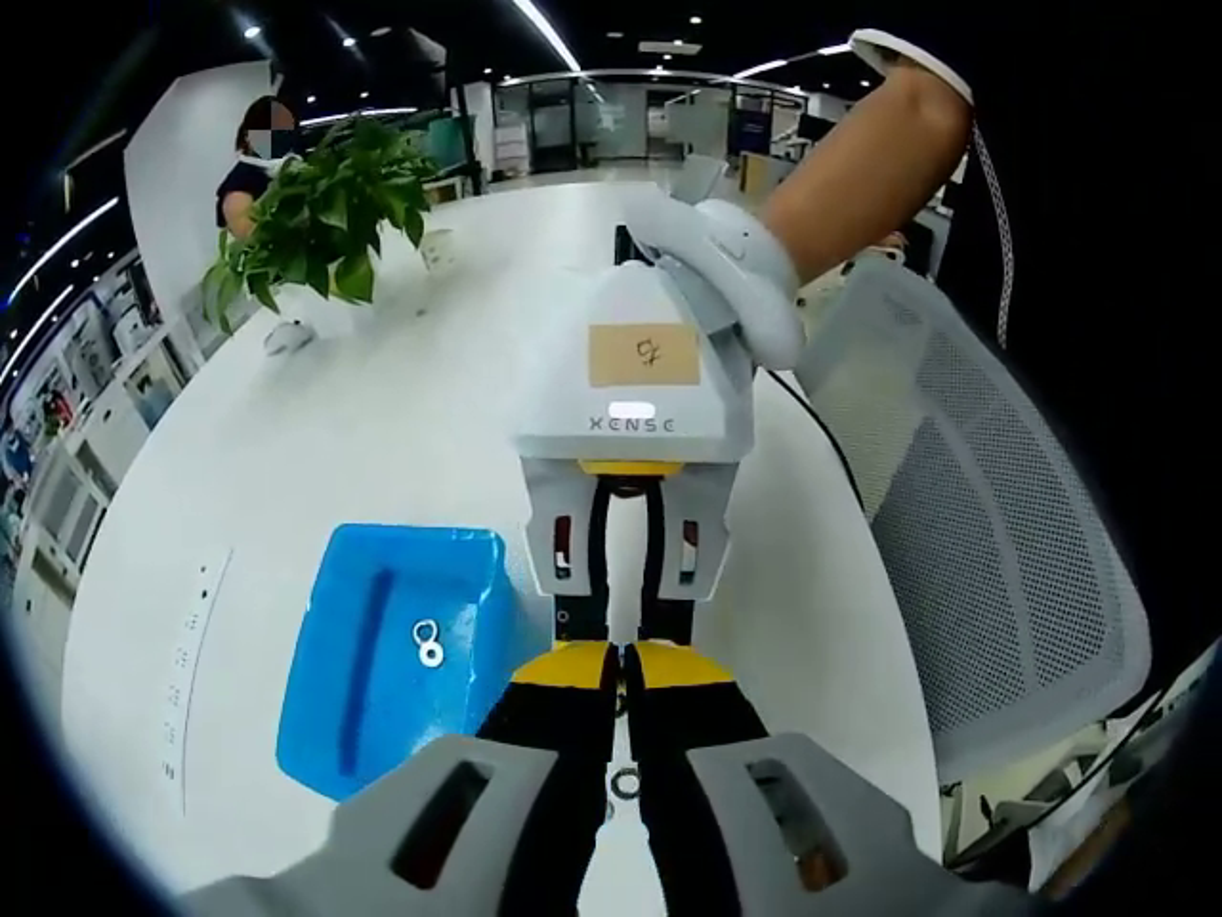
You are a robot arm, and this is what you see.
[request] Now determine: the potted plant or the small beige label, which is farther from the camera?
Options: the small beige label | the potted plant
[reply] the potted plant
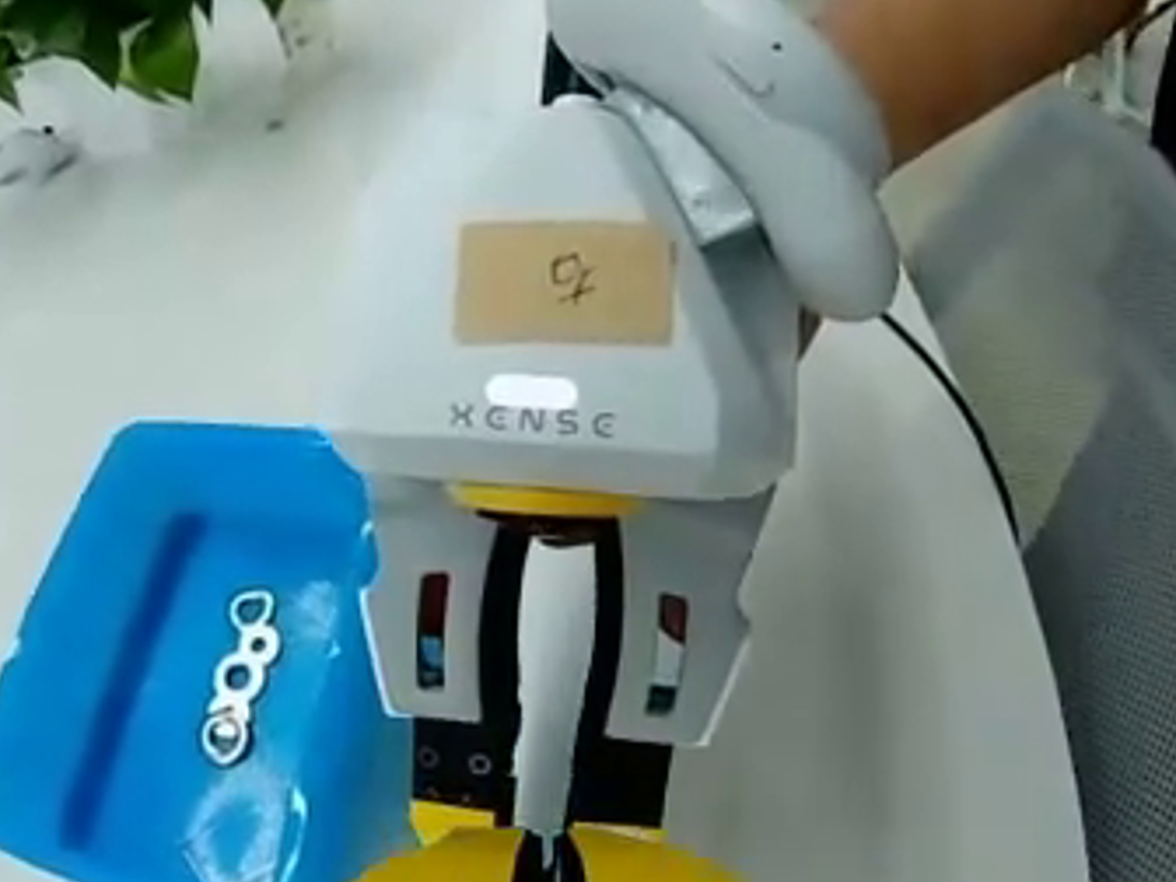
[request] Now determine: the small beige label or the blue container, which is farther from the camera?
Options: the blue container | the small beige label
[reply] the blue container
